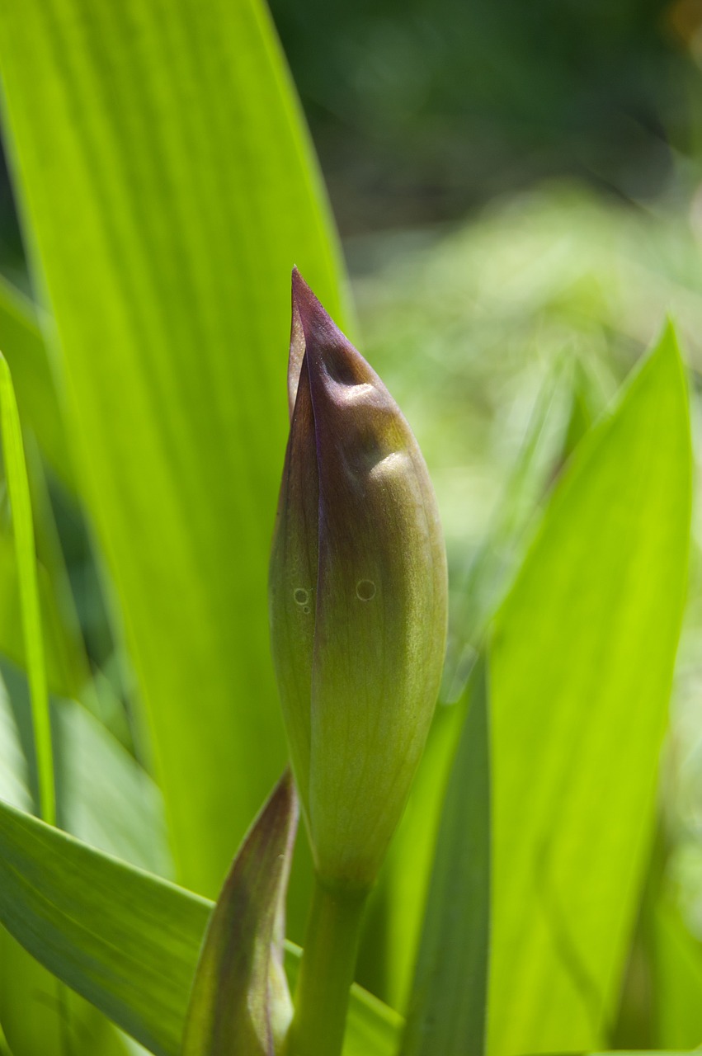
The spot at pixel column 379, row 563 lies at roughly 15 cm from the camera.
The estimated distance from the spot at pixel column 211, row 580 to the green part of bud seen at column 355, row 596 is 8 cm.
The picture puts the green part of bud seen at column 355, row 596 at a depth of 15 cm.
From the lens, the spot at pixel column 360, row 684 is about 15 cm away.
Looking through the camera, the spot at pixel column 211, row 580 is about 23 cm away.
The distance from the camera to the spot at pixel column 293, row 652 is 16 cm.
